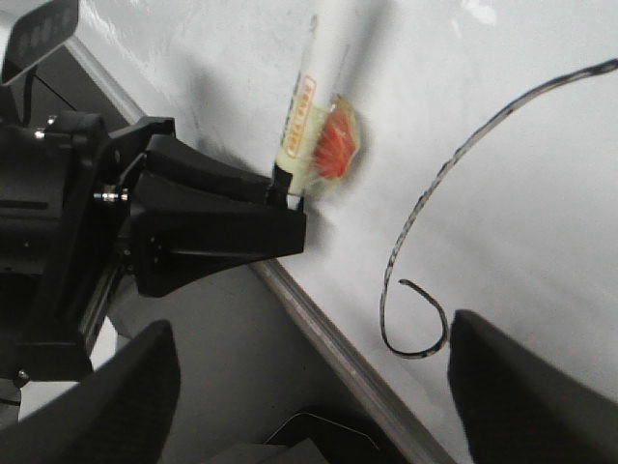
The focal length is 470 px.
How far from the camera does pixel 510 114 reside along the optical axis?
157 millimetres

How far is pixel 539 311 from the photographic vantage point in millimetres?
165

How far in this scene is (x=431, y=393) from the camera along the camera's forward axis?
20.9 centimetres

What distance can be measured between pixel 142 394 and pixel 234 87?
211mm

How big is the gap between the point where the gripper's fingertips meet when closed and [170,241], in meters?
0.085

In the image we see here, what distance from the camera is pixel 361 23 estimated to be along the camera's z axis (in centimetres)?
19.4

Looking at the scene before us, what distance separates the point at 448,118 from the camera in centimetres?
17.4

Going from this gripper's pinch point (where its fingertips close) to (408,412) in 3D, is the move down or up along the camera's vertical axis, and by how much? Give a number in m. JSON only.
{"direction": "down", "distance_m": 0.056}

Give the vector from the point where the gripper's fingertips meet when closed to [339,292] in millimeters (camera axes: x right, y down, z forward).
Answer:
(13, 4, 124)

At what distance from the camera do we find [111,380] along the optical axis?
8.5 cm

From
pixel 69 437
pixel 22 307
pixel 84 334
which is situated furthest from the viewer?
pixel 22 307

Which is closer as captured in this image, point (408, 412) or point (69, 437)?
point (69, 437)

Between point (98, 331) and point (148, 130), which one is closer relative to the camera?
point (98, 331)

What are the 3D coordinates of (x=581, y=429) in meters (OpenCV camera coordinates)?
(0.037, 0.029, 0.066)

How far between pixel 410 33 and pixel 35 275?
17.6 centimetres

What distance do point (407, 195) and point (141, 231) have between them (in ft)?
0.343

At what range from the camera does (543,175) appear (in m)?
0.154

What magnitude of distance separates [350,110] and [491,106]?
61mm

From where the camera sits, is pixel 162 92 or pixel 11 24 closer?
pixel 11 24

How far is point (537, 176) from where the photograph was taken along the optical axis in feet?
0.510

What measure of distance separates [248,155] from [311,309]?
0.096m

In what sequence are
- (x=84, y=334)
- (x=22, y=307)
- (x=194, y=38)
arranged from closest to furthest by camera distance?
(x=84, y=334)
(x=22, y=307)
(x=194, y=38)

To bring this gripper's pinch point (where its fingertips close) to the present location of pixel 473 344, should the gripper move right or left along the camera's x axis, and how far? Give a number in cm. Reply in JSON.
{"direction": "right", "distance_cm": 3.3}

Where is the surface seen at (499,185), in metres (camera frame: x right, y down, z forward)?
(0.065, -0.013, 0.165)

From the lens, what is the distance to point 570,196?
5.88 inches

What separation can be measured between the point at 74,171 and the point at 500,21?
15.3cm

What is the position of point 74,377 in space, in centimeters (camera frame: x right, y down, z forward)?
(-7.7, 5.0, 15.4)
